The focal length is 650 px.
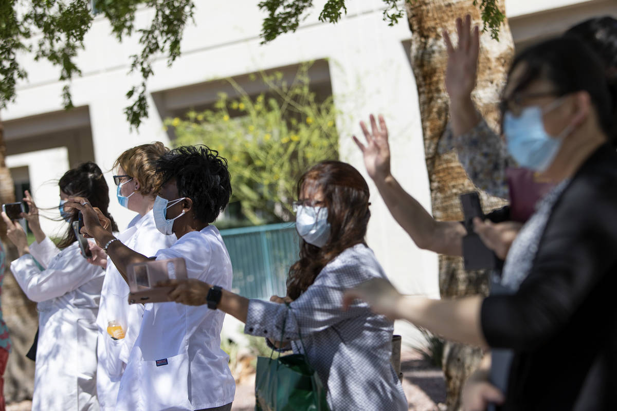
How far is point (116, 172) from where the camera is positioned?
4031 millimetres

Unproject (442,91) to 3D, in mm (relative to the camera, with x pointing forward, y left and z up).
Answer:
(4234, -880, 745)

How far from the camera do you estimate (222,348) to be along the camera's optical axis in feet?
26.1

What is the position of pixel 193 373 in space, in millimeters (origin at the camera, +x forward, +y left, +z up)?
(3041, 543, -791)

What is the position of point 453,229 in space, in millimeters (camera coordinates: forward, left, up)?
(2205, -495, -83)

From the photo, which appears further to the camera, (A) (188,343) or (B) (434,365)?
(B) (434,365)

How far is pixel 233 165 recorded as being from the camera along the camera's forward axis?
10.7 meters

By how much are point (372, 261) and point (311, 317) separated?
319 mm

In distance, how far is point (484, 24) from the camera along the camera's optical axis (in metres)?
3.70

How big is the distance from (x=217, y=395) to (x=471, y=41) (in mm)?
2000

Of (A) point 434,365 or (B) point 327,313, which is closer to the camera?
(B) point 327,313

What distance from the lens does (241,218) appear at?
15.4m

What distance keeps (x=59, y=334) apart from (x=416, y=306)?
3.26 m

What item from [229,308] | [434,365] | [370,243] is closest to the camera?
[229,308]

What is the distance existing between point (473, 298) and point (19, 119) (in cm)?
1165

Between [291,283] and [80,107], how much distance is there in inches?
373

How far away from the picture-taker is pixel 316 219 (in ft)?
8.00

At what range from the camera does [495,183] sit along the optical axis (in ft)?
6.70

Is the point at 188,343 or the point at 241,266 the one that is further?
the point at 241,266

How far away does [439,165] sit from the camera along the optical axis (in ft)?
14.0

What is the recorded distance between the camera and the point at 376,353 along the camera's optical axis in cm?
243

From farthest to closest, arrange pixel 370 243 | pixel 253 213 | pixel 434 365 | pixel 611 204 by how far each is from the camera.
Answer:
pixel 253 213 > pixel 370 243 > pixel 434 365 > pixel 611 204

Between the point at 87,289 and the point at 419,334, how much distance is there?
5.28 metres
